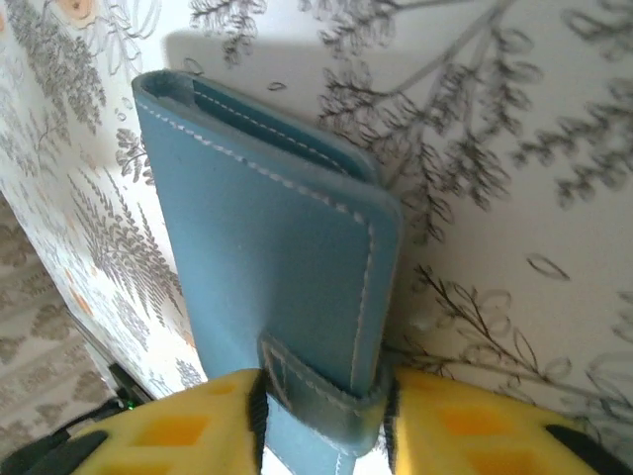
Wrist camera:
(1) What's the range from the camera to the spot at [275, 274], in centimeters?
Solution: 7.7 cm.
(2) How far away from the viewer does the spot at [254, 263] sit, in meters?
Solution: Around 0.082 m.
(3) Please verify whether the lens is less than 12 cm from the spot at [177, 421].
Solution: Yes.
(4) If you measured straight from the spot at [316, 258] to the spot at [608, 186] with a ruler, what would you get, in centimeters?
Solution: roughly 4.2 cm
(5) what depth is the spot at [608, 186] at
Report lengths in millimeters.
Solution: 47 mm from the camera.
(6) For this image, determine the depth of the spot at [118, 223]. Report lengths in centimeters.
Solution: Maybe 19.7 cm.
